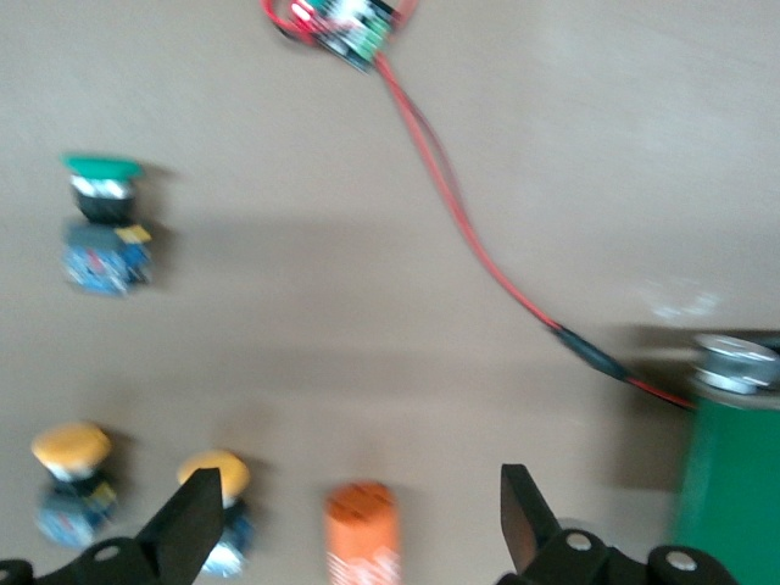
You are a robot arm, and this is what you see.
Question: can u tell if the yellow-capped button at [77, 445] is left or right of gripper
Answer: Left.

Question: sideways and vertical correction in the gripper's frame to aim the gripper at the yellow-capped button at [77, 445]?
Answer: Left: 0.204 m / down: 0.051 m.

